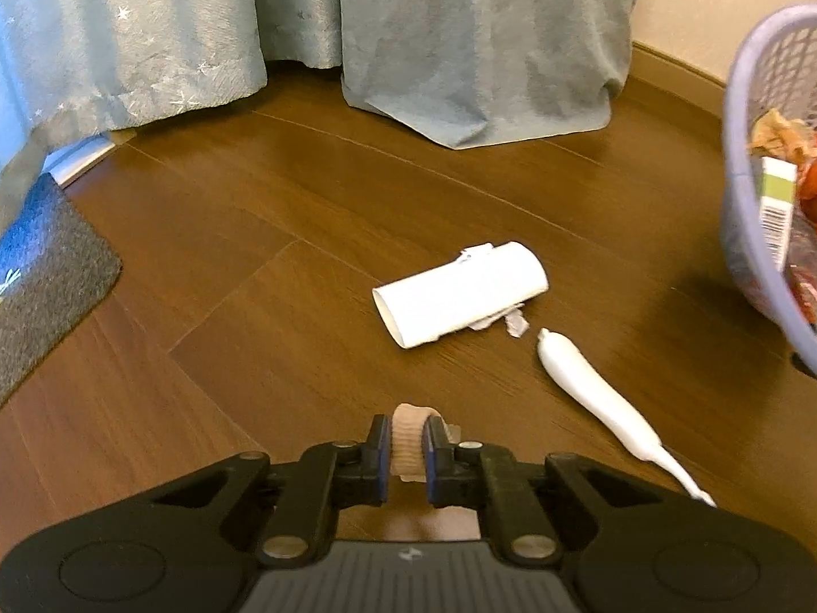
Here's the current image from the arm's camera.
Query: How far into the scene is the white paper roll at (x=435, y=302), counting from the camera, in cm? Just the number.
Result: 26.2
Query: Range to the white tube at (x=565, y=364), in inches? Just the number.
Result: 9.9
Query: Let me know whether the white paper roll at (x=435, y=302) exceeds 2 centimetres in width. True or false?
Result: true
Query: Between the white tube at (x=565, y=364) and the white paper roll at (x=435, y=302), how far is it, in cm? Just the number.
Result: 9.0
